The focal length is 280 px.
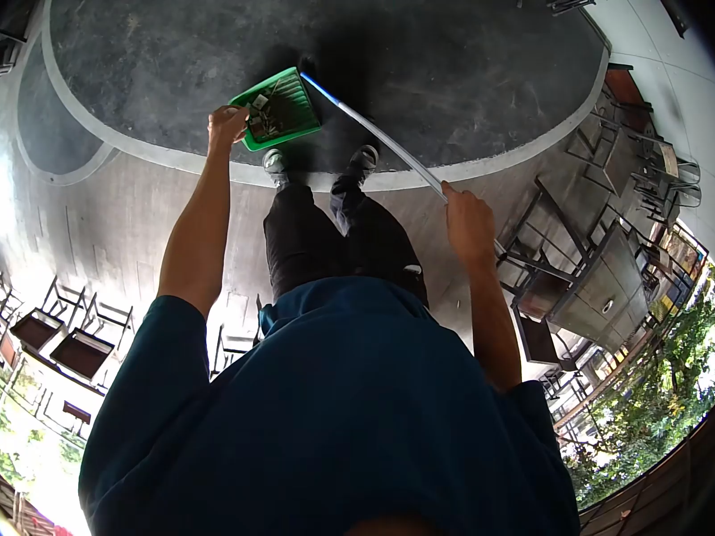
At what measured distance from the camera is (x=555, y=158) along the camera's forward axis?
1618 millimetres

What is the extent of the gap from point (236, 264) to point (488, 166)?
1663 mm

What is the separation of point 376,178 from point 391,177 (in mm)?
75

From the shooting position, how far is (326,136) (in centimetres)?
109.4

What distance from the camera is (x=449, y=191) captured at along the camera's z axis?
416 mm

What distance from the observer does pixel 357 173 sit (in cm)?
113.4

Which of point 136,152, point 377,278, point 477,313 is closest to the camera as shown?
point 477,313

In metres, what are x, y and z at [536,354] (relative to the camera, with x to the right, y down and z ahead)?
(1.480, 0.701, 1.830)

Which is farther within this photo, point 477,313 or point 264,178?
point 264,178

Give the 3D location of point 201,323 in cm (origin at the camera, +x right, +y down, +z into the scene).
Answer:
(-14.0, 5.0, 21.7)

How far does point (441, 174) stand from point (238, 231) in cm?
123.2

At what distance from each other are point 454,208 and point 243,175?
99.1 centimetres

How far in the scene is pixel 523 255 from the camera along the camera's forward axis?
1.780 m

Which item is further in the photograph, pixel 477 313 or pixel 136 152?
pixel 136 152

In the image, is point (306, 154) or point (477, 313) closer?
point (477, 313)

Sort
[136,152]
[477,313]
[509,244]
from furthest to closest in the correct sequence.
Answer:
[509,244], [136,152], [477,313]

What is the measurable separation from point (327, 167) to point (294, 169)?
0.481ft

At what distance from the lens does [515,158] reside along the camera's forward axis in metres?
1.249

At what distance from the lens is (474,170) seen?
1.229 metres

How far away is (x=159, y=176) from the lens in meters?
1.302

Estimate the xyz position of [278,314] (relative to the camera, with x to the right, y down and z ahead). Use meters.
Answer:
(-0.125, 0.073, 0.419)

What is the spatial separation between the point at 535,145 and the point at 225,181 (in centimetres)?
160.7

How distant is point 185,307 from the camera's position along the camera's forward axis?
0.674 feet
